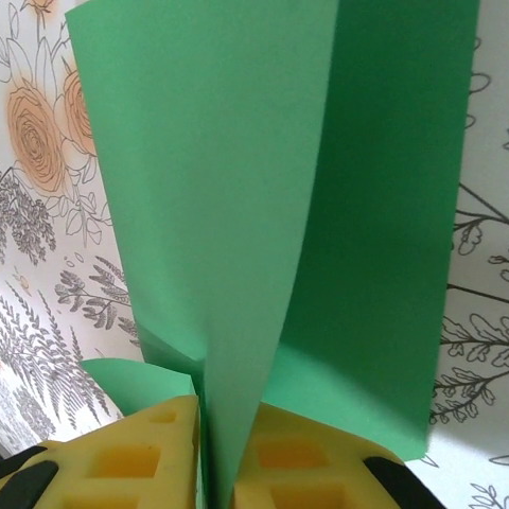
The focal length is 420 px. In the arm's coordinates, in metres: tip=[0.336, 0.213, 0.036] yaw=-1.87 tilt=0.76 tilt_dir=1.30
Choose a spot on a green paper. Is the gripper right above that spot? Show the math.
Green paper: pixel (225, 103)
Where the gripper would land: (264, 363)
Error right in the picture ≈ -0.013 m
Error up in the picture ≈ 0.064 m
Picture right, in the arm's axes = (cos(yaw), sin(yaw)) = (cos(-1.87), sin(-1.87)) = (-0.295, -0.956)
Picture up, in the arm's axes = (-sin(yaw), cos(yaw)) = (0.956, -0.295)
Move = error right × picture right + error up × picture up = -0.013 × (-0.295, -0.956) + 0.064 × (0.956, -0.295) = (0.065, -0.006) m
Target = tip + move = (0.336, 0.213) + (0.065, -0.006) = (0.401, 0.207) m
Length of the move = √(0.065² + (-0.006)²) = 0.065 m
Lined up (within 0.02 m)? 0.065 ≥ 0.02, so no
